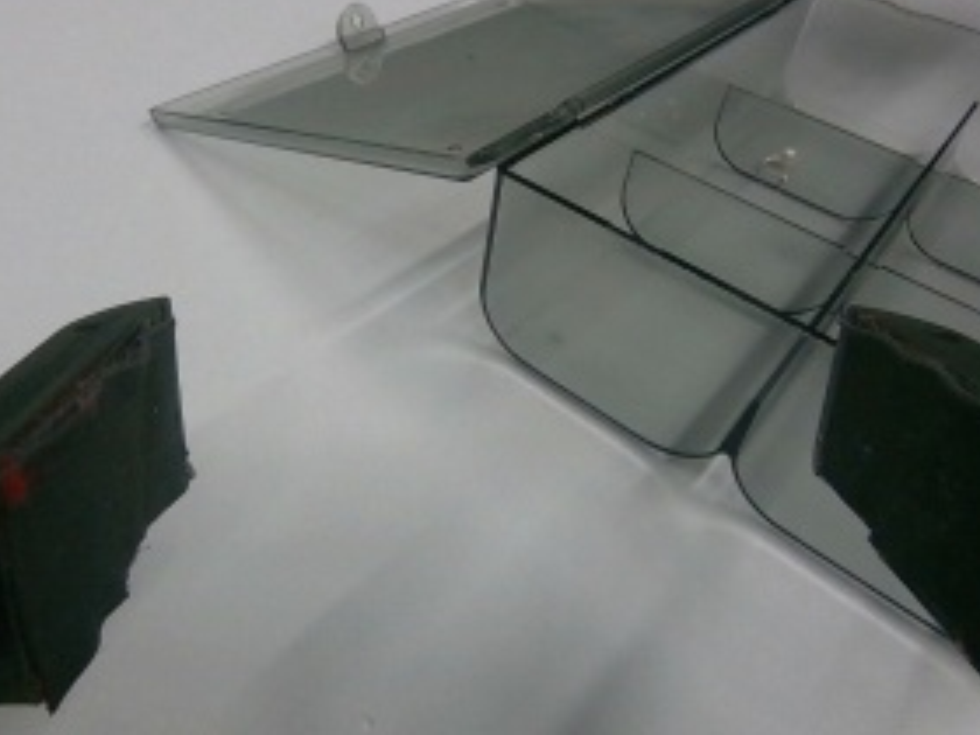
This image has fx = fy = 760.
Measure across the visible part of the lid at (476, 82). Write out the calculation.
Physical size ≈ 15.4 cm
Endpoints: (160, 123), (694, 54)
Apparent size = √((694 - 160)² + (123 - 54)²) = 538 px
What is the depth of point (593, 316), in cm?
14.8
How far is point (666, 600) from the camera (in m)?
0.132
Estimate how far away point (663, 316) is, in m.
0.136
